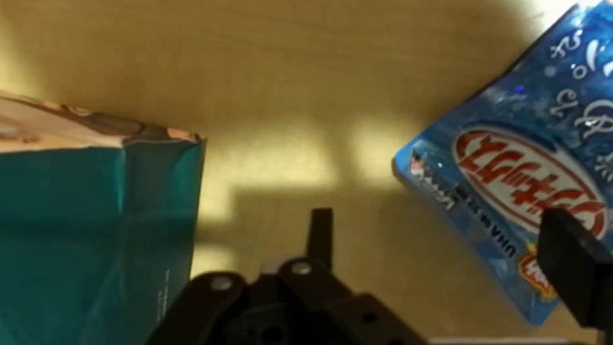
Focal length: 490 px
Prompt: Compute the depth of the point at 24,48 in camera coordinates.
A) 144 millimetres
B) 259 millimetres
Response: B

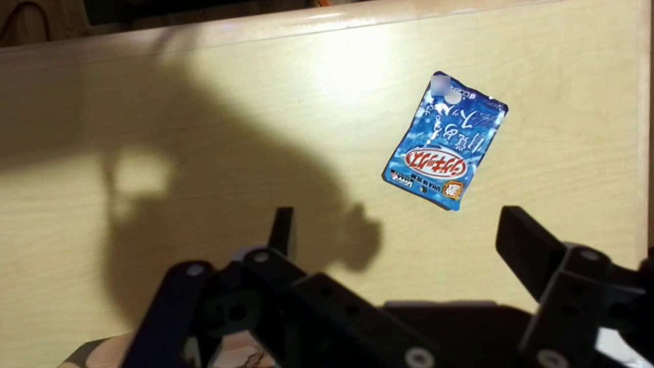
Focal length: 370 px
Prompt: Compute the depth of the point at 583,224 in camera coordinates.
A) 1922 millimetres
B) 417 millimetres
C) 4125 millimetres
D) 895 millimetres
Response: B

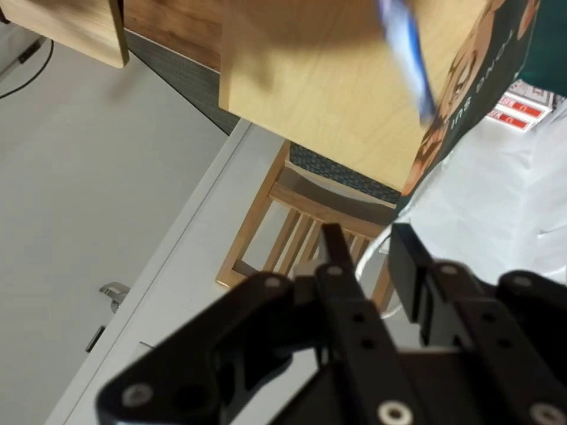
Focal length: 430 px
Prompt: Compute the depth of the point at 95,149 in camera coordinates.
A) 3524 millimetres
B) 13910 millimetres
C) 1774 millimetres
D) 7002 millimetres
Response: C

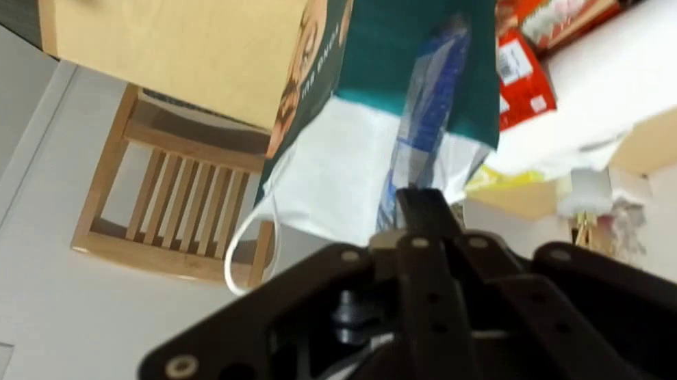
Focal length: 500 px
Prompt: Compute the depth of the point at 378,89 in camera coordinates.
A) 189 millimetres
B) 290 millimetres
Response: B

